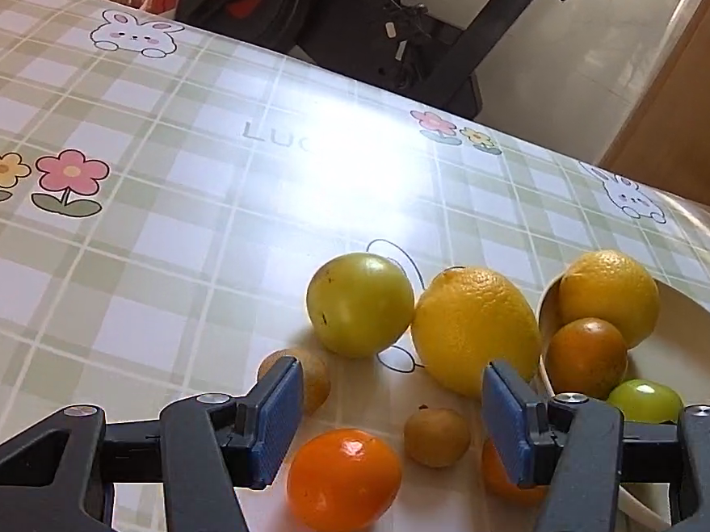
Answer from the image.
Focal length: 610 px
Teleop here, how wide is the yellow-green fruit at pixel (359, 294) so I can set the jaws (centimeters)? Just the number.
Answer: 4.7
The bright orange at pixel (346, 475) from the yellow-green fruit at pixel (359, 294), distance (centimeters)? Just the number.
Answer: 8.2
